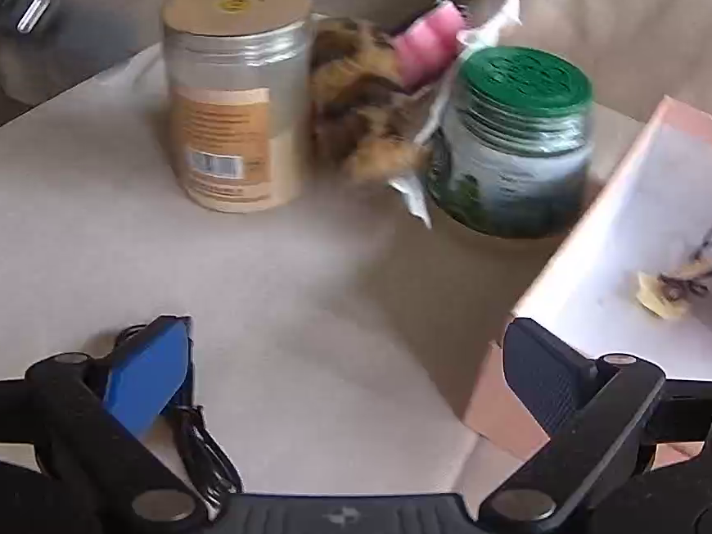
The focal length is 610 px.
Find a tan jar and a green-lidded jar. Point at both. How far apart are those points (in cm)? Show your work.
Tan jar: at (236, 95), depth: about 26.6 cm
Green-lidded jar: at (515, 144), depth: about 25.8 cm
Difference across the image: about 12.4 cm
Depth difference = 26.6 - 25.8 = 0.8 cm
Straight-line distance = sqrt(difference across the image^2 + depth difference^2) = sqrt(12.4^2 + 0.8^2) = 12.4 cm
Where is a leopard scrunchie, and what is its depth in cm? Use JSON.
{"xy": [355, 111], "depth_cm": 26.3}
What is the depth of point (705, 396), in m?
0.08
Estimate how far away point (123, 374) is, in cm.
9.5
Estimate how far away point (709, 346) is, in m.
0.24
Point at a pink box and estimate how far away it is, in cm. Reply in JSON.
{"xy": [580, 238], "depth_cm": 21.5}
